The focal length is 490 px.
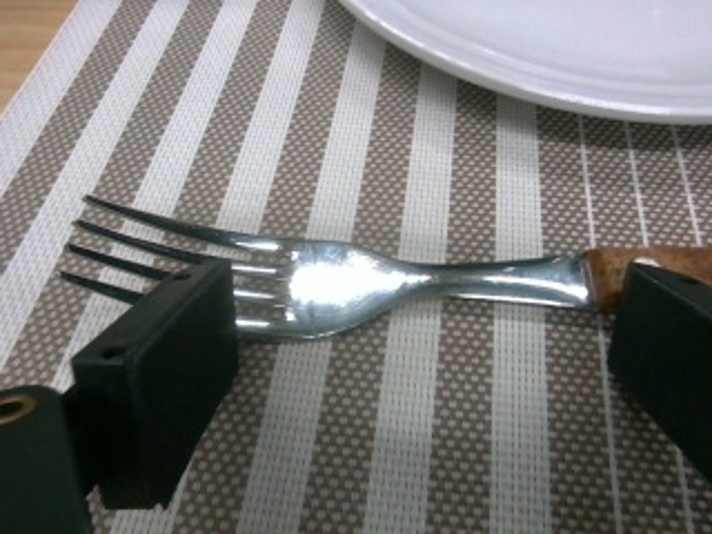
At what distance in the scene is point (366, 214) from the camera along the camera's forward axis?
0.121 metres

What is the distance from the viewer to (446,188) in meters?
0.124

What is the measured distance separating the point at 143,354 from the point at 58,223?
8.0 centimetres

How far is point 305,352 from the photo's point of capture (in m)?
0.105

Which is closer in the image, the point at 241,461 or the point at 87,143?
the point at 241,461

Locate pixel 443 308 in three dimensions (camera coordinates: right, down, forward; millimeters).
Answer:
(20, 9, 108)

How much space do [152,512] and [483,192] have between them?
0.100 m

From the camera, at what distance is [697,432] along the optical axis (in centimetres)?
6.9

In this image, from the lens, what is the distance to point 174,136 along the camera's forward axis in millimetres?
136

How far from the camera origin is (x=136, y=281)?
115 mm

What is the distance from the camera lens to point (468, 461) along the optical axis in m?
0.093

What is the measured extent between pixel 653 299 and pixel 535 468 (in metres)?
0.039

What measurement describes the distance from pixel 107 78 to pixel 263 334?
9.9cm

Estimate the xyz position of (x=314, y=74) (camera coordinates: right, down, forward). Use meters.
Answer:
(-0.012, -0.058, 0.146)

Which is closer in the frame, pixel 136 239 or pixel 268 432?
pixel 268 432

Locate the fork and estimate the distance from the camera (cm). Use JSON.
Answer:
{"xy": [350, 277], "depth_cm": 10.8}

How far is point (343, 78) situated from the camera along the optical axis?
0.144m

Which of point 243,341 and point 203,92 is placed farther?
point 203,92
